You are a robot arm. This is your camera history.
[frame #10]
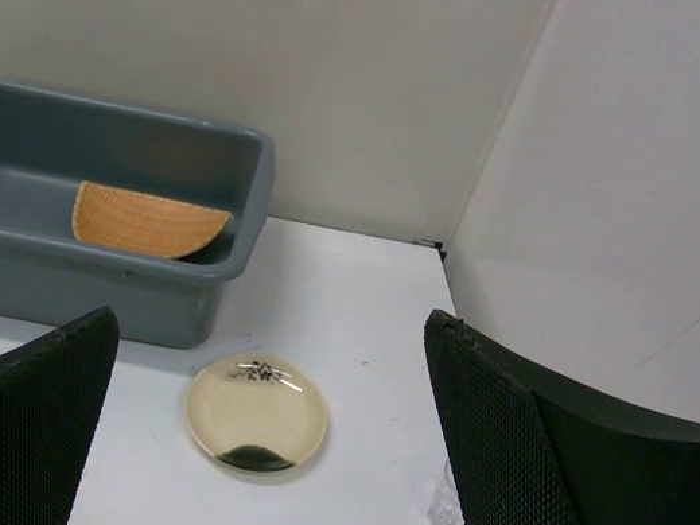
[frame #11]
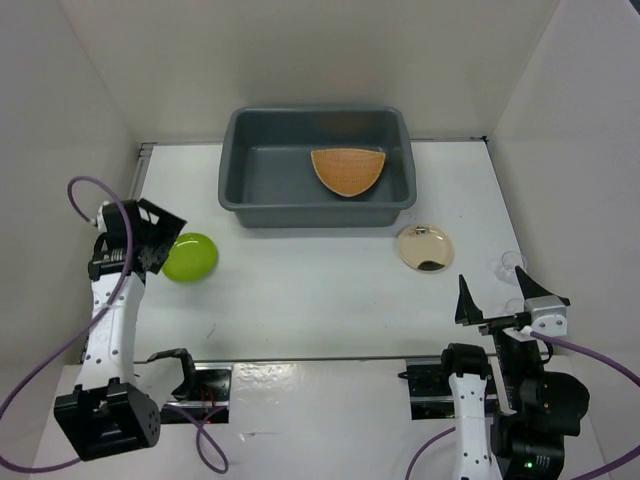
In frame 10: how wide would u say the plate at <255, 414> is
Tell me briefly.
The true width of the plate at <255, 414> is 0.151 m.
